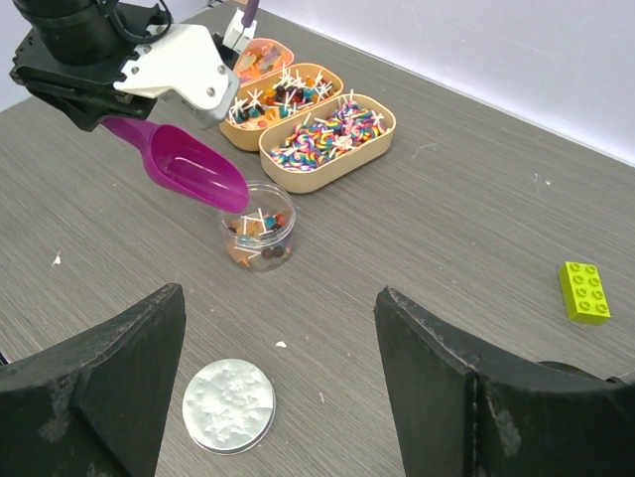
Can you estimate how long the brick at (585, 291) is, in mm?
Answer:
Approximately 67 mm.
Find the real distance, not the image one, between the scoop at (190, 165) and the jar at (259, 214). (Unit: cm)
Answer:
Around 9.9 cm.
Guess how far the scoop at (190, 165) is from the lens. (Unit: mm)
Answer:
The scoop at (190, 165) sits about 433 mm away.
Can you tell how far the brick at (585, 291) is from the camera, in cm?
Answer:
44.1 cm.
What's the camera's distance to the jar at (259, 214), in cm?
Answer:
Around 49.0 cm.
